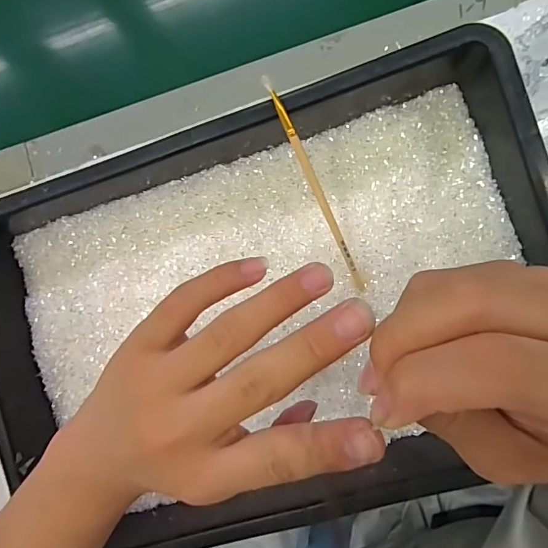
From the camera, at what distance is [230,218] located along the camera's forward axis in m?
0.326

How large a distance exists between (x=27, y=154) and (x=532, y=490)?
1.736ft

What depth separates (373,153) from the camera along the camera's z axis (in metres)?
0.305

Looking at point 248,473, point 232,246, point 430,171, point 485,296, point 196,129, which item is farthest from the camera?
point 232,246

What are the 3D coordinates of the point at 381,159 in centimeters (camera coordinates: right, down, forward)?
(8.2, -8.8, 30.2)

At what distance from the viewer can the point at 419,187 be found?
11.66 inches

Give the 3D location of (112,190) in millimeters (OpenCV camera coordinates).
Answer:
(-125, -67, 327)

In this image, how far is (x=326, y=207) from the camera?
0.931ft

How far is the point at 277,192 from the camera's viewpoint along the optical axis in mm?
319

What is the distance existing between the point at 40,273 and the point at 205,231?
0.147 metres

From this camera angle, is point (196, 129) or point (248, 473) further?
point (196, 129)

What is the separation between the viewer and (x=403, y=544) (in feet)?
1.246

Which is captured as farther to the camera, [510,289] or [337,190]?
[337,190]

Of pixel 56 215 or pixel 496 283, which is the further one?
pixel 56 215

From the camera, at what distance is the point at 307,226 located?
31.9cm

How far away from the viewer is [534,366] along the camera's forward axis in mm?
111

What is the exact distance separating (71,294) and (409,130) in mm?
300

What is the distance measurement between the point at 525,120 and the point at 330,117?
0.133 metres

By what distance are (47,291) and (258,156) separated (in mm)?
209

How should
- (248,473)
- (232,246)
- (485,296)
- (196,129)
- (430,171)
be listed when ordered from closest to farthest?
(485,296) → (248,473) → (196,129) → (430,171) → (232,246)

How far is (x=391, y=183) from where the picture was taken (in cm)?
30.1

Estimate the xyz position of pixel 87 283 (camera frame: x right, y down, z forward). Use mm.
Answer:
(-152, 5, 349)

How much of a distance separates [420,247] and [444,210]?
33mm
